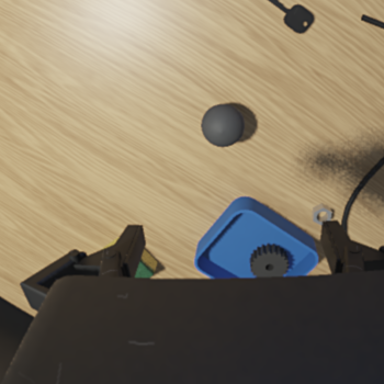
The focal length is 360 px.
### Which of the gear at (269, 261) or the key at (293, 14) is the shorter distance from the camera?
key

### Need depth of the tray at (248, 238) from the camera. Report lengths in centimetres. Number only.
39.5

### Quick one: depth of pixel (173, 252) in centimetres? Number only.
42.2

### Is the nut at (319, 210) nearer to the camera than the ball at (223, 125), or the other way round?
ball

